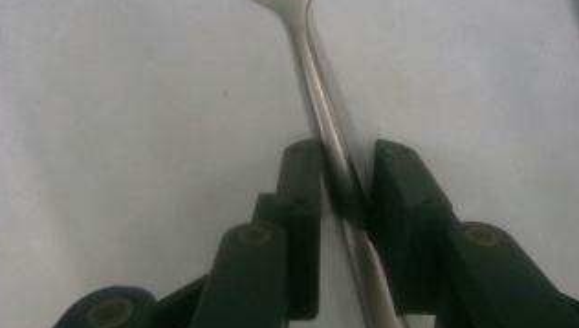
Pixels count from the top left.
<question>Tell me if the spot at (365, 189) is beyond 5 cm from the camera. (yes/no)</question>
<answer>Yes</answer>
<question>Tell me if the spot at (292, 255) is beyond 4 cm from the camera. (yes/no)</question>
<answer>Yes</answer>
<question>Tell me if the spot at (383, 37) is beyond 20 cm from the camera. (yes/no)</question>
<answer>No</answer>
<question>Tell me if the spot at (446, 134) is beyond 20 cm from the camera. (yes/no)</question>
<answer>No</answer>
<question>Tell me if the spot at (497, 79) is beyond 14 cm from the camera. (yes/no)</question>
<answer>No</answer>
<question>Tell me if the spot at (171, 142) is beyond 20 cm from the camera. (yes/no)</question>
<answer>No</answer>
